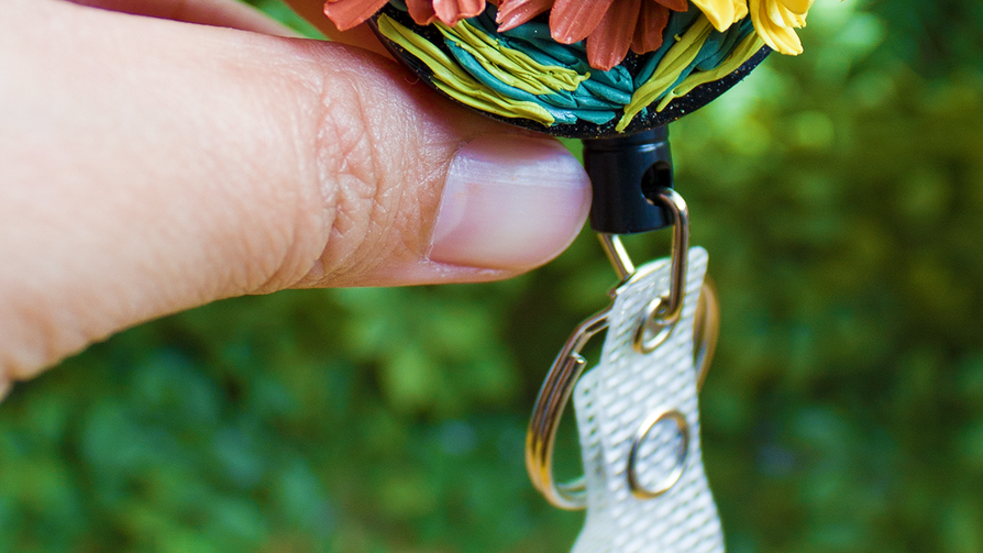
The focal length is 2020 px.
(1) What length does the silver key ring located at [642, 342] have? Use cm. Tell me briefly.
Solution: My estimate is 2.6 centimeters.
